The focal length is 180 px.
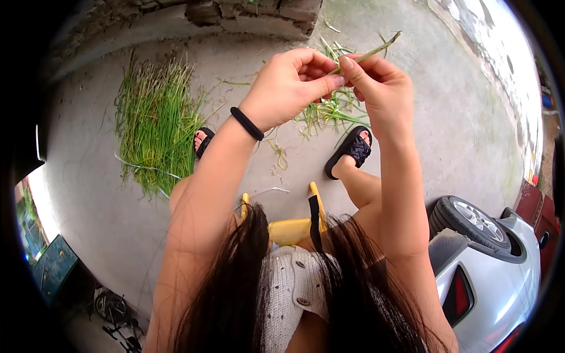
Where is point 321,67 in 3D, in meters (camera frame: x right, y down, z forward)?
(0.036, -0.127, 0.181)

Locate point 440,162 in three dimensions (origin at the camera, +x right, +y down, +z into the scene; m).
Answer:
(0.872, -0.082, 0.775)

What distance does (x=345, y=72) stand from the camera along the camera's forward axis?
16.4 cm

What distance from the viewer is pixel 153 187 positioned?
714mm

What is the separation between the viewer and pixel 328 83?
0.172 m

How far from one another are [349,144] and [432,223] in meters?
0.699

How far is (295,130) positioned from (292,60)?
0.522 metres

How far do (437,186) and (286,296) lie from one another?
1.107m

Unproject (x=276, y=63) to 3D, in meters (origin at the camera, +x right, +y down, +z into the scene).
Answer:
(-0.015, -0.112, 0.155)

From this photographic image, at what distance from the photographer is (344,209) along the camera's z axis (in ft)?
2.844

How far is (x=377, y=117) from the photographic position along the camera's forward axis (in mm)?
171

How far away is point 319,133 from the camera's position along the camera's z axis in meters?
0.693

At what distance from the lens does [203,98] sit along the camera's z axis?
60.4 cm

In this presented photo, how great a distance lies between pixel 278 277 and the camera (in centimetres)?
22.3

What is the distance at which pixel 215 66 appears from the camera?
1.830 ft

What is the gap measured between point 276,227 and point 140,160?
710 mm
